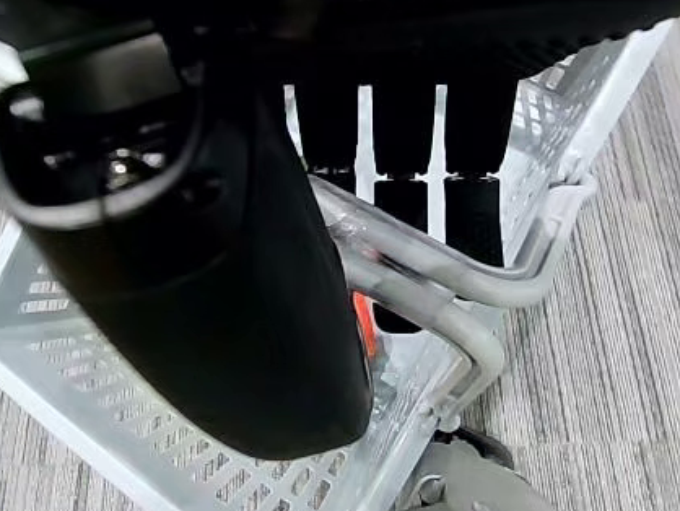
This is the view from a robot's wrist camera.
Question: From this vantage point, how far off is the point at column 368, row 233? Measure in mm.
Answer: 126 millimetres

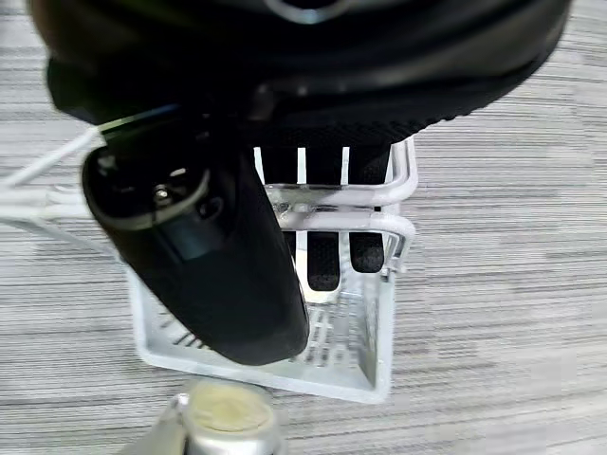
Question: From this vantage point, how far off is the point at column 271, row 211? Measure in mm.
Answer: 64 millimetres

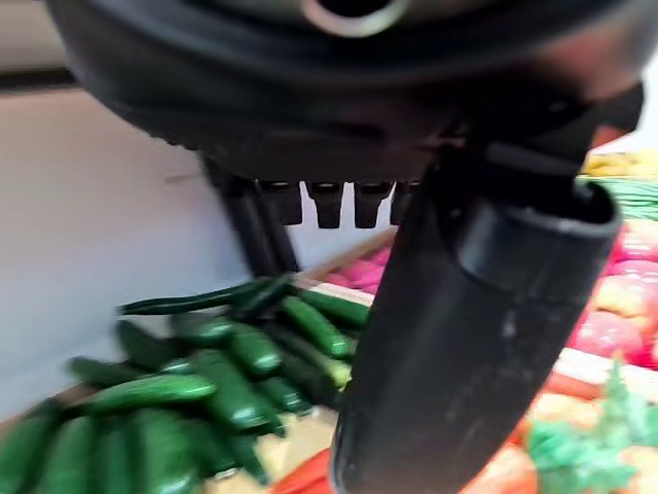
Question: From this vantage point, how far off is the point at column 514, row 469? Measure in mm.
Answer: 205 millimetres

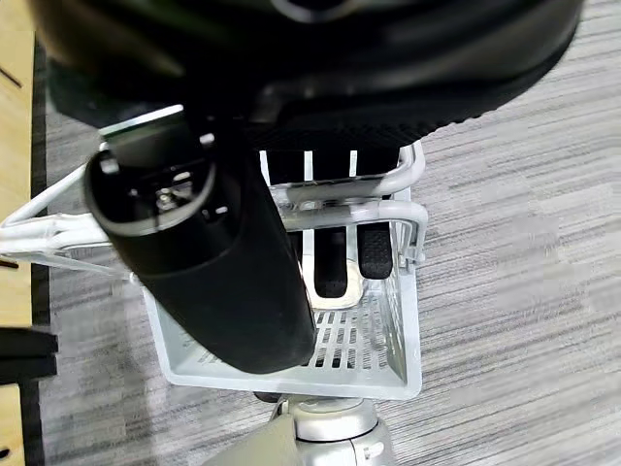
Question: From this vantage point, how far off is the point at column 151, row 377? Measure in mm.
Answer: 592 millimetres

